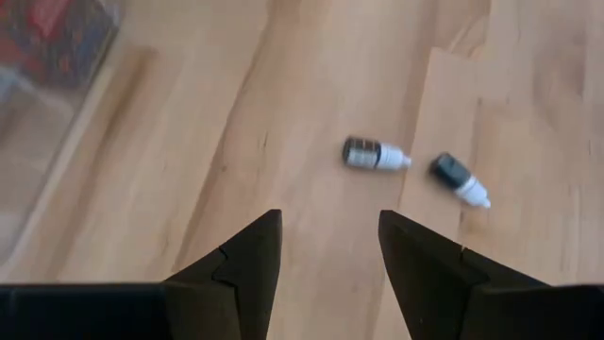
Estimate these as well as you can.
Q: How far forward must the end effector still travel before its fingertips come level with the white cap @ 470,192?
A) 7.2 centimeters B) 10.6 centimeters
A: B) 10.6 centimeters
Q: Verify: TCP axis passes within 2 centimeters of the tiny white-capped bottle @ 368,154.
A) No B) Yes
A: A) No
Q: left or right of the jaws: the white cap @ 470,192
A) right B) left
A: A) right
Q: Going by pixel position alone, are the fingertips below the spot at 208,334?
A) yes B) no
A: B) no
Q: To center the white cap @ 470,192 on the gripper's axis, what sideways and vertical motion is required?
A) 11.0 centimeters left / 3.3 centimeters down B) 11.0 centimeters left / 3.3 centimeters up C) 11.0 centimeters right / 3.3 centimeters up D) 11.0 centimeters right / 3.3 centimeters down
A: D) 11.0 centimeters right / 3.3 centimeters down
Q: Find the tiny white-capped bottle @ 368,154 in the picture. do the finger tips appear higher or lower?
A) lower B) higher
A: A) lower
